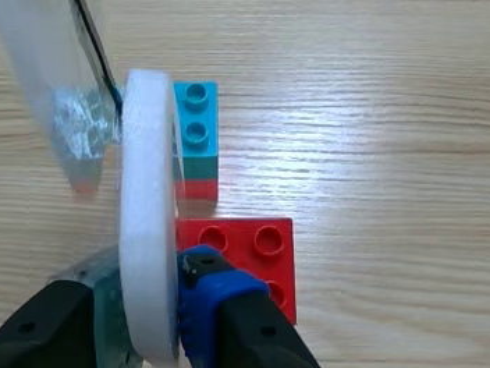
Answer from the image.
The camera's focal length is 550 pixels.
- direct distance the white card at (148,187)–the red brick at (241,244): 7 cm.
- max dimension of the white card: 5 cm.
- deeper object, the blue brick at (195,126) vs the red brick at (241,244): The blue brick.
